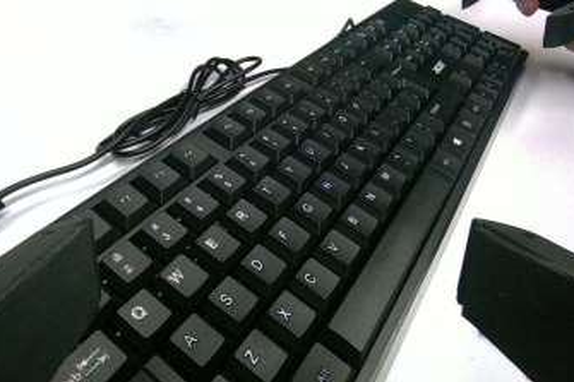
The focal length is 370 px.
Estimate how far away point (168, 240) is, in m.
0.144
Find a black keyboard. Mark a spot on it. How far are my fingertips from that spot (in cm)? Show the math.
Where the fingertips would meet: at (276, 230), depth ≈ 11.4 cm
Black keyboard: at (268, 230), depth ≈ 16.0 cm
Ahead = object depth - fingertip depth = 16.0 - 11.4 = 4.6 cm
Right of the fingertips ≈ 0.0 cm
Down from the fingertips ≈ 0.3 cm
Total distance = √(ahead² + right² + down²) = √(4.6² + 0.0² + 0.3²) = 4.6 cm
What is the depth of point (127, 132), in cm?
19.1
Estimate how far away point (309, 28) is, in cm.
32.5
